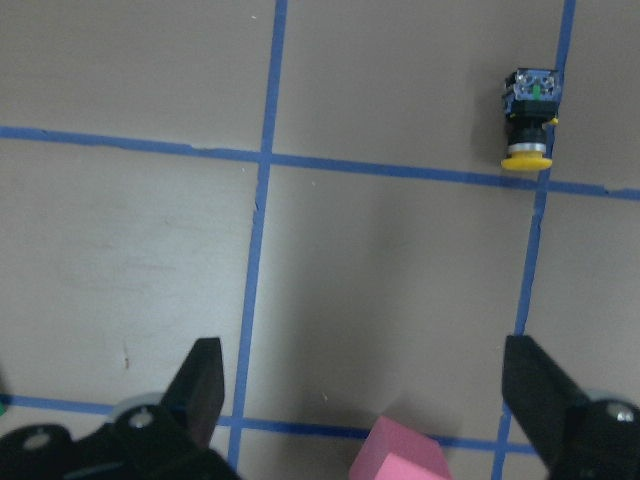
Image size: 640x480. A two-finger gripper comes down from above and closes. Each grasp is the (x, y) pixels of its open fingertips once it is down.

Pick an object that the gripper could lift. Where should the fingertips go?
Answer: [[491, 122], [561, 122]]

